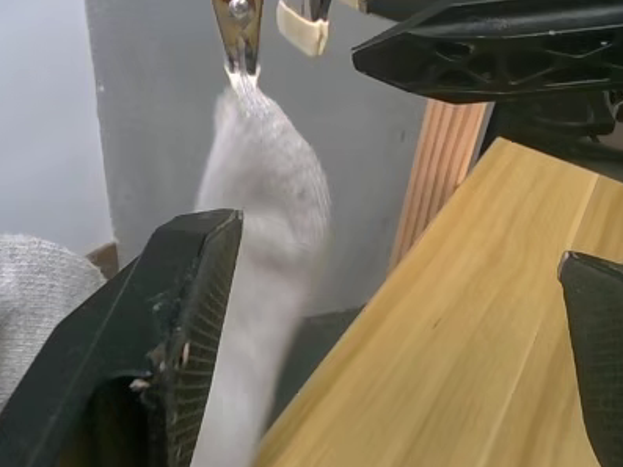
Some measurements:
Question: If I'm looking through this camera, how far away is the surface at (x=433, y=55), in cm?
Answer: Approximately 14.3 centimetres

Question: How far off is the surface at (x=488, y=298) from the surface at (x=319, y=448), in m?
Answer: Approximately 0.170 metres

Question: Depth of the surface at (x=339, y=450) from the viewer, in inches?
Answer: Approximately 13.5 inches

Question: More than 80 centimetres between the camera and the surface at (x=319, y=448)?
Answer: Nope

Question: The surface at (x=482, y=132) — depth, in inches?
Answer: Approximately 23.7 inches

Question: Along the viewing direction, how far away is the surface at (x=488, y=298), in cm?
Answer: Approximately 43.8 centimetres

